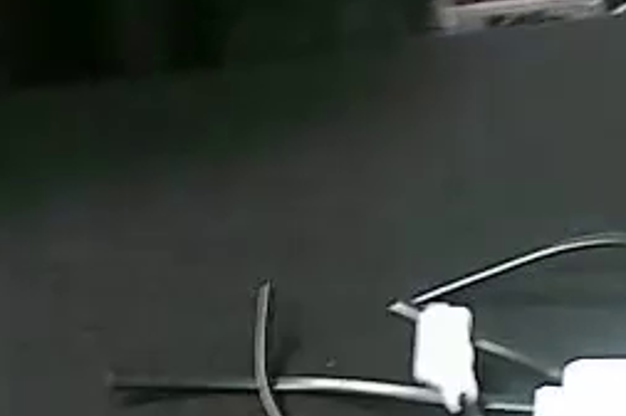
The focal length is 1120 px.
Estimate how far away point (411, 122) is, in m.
0.42
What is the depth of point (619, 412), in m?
0.30
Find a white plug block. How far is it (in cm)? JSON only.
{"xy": [441, 345], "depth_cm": 32.5}
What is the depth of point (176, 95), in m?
0.44
